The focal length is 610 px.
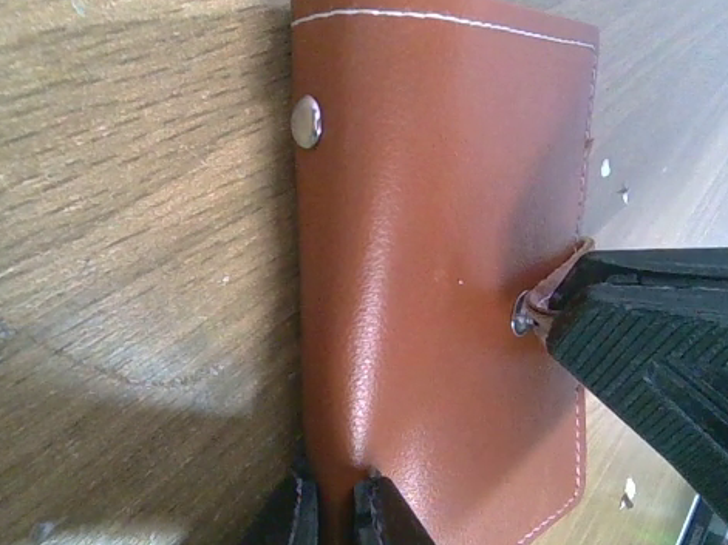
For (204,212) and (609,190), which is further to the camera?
(609,190)

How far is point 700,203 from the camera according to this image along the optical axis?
28.5 cm

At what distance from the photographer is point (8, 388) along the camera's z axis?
60mm

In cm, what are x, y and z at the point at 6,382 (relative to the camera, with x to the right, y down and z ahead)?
(-3.7, 1.1, 5.9)

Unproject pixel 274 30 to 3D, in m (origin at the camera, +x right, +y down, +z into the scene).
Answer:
(-0.012, -0.032, 0.081)

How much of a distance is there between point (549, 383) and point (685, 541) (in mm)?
328

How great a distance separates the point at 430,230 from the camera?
8.7cm

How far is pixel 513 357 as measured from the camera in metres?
0.11

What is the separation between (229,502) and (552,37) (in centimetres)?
9.0

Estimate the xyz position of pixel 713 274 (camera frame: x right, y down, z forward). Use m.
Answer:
(0.054, 0.000, 0.096)

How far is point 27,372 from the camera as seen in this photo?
0.06 meters

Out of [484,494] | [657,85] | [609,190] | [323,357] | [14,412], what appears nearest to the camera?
[14,412]

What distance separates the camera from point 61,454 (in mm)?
65

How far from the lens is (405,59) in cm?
7.7

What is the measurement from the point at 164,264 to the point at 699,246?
11.30 inches

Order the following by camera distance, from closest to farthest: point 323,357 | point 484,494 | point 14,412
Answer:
point 14,412 < point 323,357 < point 484,494

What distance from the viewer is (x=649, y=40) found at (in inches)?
7.89

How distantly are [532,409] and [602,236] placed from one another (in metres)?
0.09

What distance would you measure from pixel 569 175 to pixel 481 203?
32mm

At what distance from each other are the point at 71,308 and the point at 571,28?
3.69 inches

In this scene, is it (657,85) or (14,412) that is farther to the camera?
(657,85)

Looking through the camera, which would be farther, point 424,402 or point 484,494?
point 484,494

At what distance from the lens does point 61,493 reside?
0.213 ft
